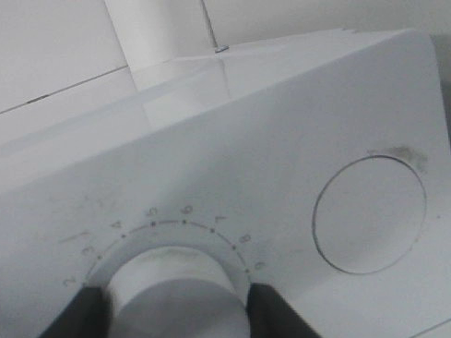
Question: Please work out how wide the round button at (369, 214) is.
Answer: roughly 3.5 cm

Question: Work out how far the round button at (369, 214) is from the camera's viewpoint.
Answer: roughly 13.3 cm

